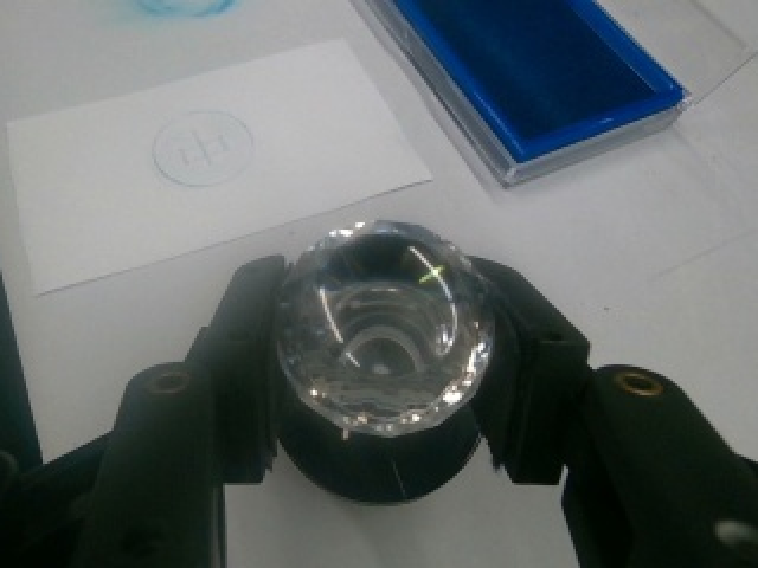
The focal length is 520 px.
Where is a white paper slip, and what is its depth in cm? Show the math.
Pixel: (162, 171)
Endpoints: (20, 209), (388, 111)
Size in pixels = sqrt((388 - 20)^2 + (209 - 111)^2) = 381 px
Real size ≈ 14.8 cm
Distance = focal length * real size / size in pixels = 520 * 14.8 / 381 = 20.2 cm
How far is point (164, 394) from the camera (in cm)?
6.9
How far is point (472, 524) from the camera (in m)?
0.148
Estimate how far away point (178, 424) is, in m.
0.064
